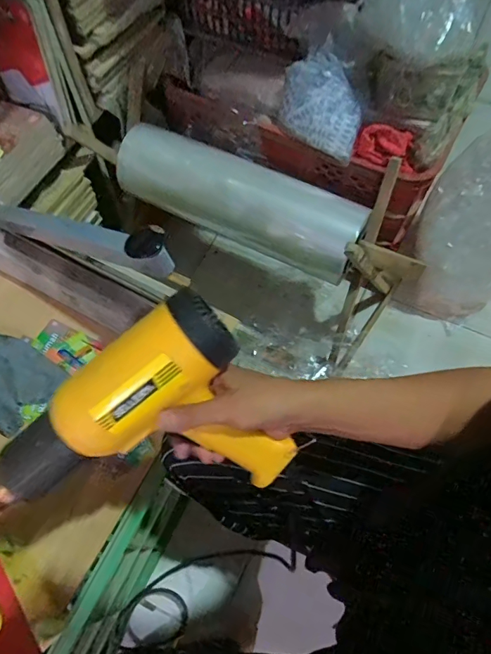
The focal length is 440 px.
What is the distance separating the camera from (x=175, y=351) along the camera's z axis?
32.0cm

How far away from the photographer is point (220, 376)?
14.62 inches

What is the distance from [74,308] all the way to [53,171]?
28.9 cm

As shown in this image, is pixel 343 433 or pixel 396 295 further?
pixel 396 295

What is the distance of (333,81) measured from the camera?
2.551ft

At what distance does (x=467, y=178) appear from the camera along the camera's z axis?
3.075 feet

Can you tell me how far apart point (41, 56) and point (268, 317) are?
0.659 metres

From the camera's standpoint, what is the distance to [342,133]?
32.22 inches

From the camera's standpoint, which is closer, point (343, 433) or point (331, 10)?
point (343, 433)

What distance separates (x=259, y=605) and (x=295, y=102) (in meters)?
0.901

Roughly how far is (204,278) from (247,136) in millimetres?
325

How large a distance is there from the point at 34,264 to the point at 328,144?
0.563 metres

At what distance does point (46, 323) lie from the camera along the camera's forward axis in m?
0.676

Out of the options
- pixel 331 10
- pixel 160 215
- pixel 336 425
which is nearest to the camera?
pixel 336 425

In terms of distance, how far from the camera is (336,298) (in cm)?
103.0

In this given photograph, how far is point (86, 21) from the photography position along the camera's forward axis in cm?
69.3

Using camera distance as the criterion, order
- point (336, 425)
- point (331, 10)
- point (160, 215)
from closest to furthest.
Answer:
point (336, 425) → point (331, 10) → point (160, 215)

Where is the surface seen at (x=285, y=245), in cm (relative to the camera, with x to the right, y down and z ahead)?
(7.1, -14.4, 77.6)

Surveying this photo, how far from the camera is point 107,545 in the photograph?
0.545m

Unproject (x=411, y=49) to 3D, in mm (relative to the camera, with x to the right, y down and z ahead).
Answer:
(263, -440, 712)

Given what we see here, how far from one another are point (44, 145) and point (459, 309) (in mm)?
895

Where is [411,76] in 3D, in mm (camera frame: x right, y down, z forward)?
(282, -426, 762)
